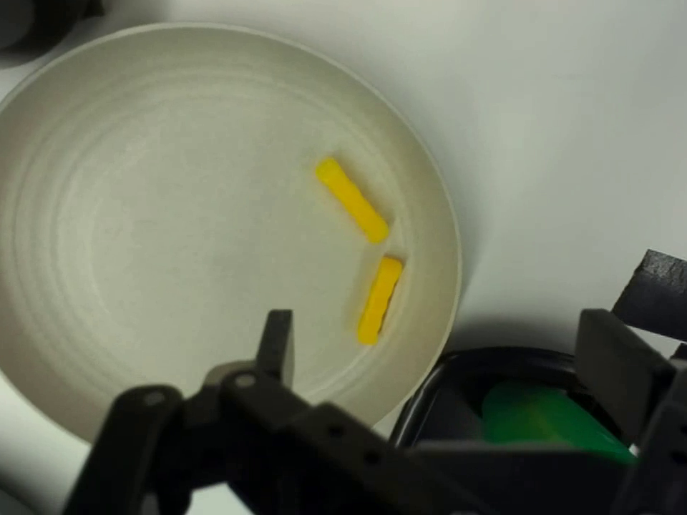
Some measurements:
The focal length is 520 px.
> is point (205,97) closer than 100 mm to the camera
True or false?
False.
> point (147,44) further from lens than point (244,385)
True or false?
True.
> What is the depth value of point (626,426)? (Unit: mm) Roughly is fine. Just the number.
134
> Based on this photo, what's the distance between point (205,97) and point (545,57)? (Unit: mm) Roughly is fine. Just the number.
172
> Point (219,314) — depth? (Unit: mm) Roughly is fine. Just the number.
299
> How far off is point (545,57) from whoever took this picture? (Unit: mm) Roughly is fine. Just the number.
269
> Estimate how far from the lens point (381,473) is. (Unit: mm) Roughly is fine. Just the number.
81
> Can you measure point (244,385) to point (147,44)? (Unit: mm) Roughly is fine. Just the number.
176
